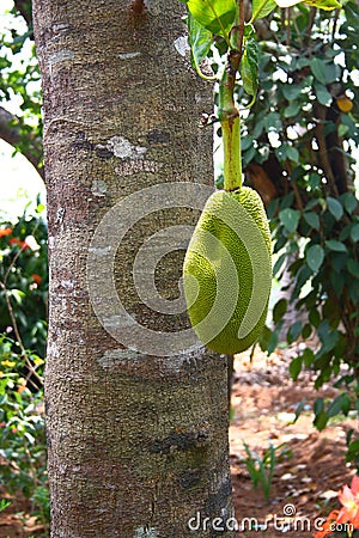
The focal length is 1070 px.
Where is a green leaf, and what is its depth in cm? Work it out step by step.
Position in the image: (199, 41)
Edge pixels: (189, 13), (200, 73)
Apparent size = √((200 - 189)² + (73 - 13)²) = 61 px
Physical size ≈ 10.6 cm
Depth = focal length · physical size / apparent size = 1070 · 10.6 / 61 = 185.9 cm
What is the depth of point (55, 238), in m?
2.425
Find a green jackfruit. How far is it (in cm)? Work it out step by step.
Position in the image: (229, 271)
Edge pixels: (224, 352), (236, 190)
Apparent size = √((236 - 224)² + (352 - 190)²) = 162 px
Physical size ≈ 27.7 cm
Depth = focal length · physical size / apparent size = 1070 · 27.7 / 162 = 183.0 cm
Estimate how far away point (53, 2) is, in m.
2.435
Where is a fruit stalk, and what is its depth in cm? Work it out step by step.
Position in the image: (230, 124)
Edge pixels: (229, 53), (231, 190)
Apparent size = √((231 - 229)² + (190 - 53)²) = 137 px
Physical size ≈ 23.1 cm
Depth = focal length · physical size / apparent size = 1070 · 23.1 / 137 = 180.4 cm
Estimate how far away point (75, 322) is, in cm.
236.3
